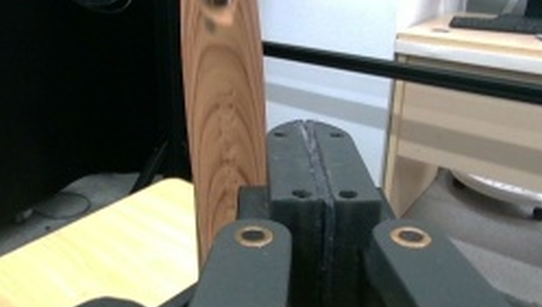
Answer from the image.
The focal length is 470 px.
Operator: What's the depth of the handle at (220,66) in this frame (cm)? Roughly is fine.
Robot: The camera's distance to the handle at (220,66) comes out to 13 centimetres.
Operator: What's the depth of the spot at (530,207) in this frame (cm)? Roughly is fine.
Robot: The camera's distance to the spot at (530,207) comes out to 183 centimetres.
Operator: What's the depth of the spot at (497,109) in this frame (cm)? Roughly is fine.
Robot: The camera's distance to the spot at (497,109) comes out to 135 centimetres.
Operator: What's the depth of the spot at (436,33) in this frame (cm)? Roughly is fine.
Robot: The camera's distance to the spot at (436,33) comes out to 140 centimetres.
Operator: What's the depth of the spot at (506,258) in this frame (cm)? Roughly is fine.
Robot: The camera's distance to the spot at (506,258) comes out to 157 centimetres.
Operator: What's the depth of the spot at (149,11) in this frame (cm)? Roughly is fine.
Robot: The camera's distance to the spot at (149,11) comes out to 170 centimetres.
